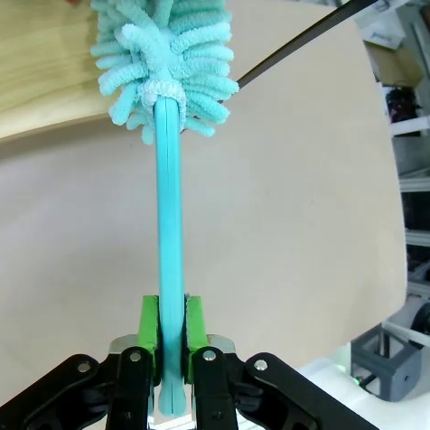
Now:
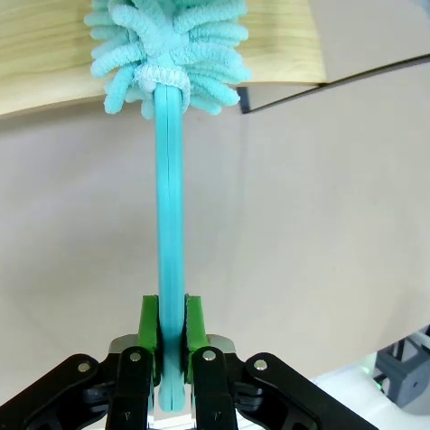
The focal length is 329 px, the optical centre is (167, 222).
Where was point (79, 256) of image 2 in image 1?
[38, 277]
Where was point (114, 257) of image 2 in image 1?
[69, 275]
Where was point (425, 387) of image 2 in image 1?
[417, 379]
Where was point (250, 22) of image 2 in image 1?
hidden
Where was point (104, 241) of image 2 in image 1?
[59, 262]
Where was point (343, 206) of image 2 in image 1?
[281, 208]
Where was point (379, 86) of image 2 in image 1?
[306, 92]
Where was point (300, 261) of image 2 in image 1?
[245, 264]
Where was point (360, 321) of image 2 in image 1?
[319, 316]
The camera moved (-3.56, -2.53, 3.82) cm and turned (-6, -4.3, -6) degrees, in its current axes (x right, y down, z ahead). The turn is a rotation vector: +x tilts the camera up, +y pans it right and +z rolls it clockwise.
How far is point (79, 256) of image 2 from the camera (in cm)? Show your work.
Match in image 1: (38, 277)
Lens distortion: too large to triangulate
Depth ≈ 35.6 cm
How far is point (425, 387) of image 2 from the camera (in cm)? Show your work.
Match in image 1: (417, 379)
Lens distortion: too large to triangulate
Depth ≈ 121.7 cm
